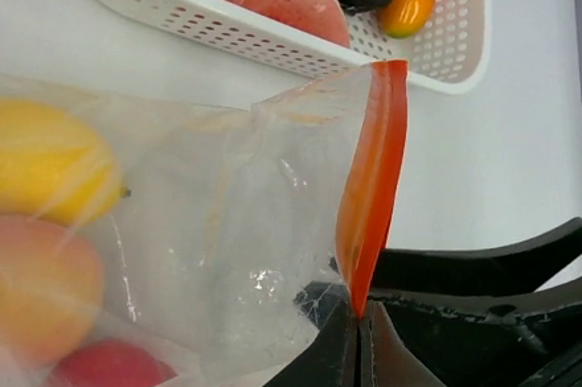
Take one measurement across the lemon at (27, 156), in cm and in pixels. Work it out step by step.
Real size ≈ 6.3 cm
Edge pixels: (19, 213), (35, 102)
Size in pixels = √((35 - 19)² + (213 - 102)²) = 112 px
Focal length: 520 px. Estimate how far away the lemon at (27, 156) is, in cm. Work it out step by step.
Depth = focal length × real size / size in pixels = 520 × 6.3 / 112 = 29.2 cm
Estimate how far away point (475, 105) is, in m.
0.578
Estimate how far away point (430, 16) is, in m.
0.487
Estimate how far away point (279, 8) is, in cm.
37.3
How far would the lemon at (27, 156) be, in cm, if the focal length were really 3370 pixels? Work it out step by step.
Depth = focal length × real size / size in pixels = 3370 × 6.3 / 112 = 189.6 cm
